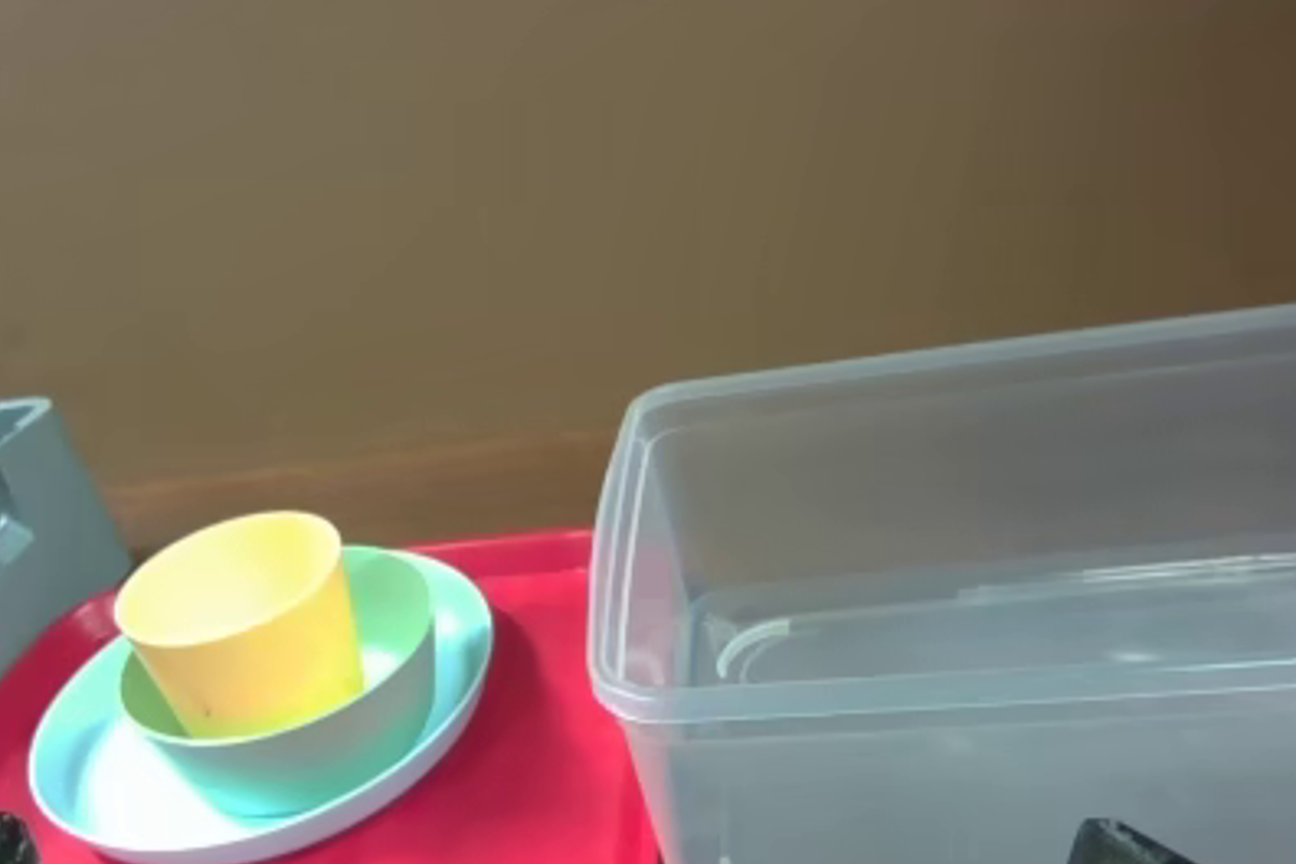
Between the pale green bowl at pixel (273, 774) and the pale blue plate at pixel (112, 790), which is at greater depth?
Looks like the pale blue plate.

How long would a straight line from the pale blue plate at pixel (112, 790) to the yellow cup at pixel (237, 613) be? Roughly is fine.
Best guess: 4 inches.

Check whether the yellow cup at pixel (237, 613) measures more than 6 inches from side to side.
no

